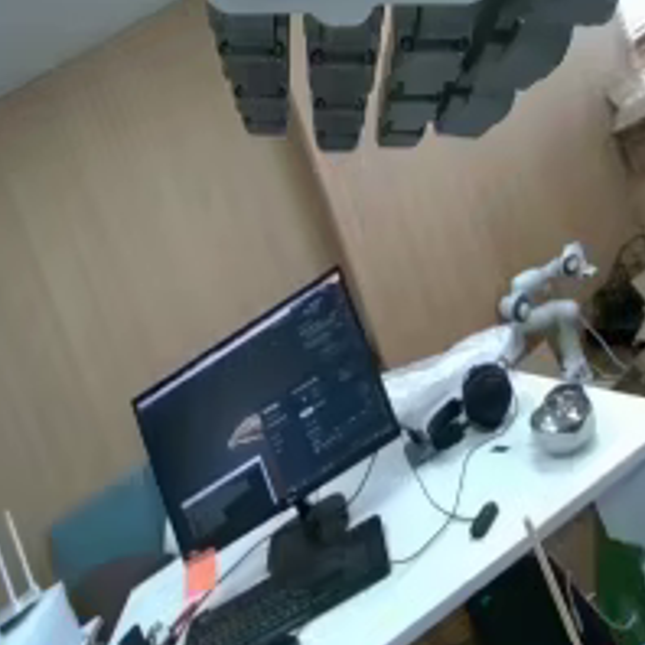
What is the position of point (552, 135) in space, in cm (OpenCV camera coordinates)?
(154.3, -95.0, 300.6)

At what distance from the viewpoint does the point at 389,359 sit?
2714mm

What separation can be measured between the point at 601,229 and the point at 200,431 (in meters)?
3.080

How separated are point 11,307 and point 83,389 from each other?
1.746 feet

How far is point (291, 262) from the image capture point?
2749 millimetres

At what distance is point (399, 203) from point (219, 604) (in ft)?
7.101

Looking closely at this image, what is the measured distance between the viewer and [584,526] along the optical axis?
5.785 feet

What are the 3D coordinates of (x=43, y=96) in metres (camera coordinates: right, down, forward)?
(-1.610, -0.987, 2.546)

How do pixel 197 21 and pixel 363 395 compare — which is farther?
pixel 197 21

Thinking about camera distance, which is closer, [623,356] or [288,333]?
[288,333]

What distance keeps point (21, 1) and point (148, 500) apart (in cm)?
196.2

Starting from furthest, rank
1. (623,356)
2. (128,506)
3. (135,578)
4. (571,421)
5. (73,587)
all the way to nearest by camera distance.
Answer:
(623,356), (128,506), (73,587), (135,578), (571,421)

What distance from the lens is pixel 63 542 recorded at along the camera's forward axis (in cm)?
242.9

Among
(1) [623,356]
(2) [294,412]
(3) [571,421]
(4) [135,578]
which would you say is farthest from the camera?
(1) [623,356]

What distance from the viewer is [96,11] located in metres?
2.337

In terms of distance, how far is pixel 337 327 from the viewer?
103.2 centimetres

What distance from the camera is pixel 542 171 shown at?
2.984m

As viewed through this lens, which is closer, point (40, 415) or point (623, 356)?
point (40, 415)

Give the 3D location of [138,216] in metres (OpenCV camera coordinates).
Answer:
(-1.082, -0.469, 2.607)

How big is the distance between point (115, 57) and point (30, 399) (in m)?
1.574

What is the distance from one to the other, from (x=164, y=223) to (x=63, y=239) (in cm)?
57.4

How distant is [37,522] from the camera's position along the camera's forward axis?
250.4 cm

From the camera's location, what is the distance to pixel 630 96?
3.077 meters
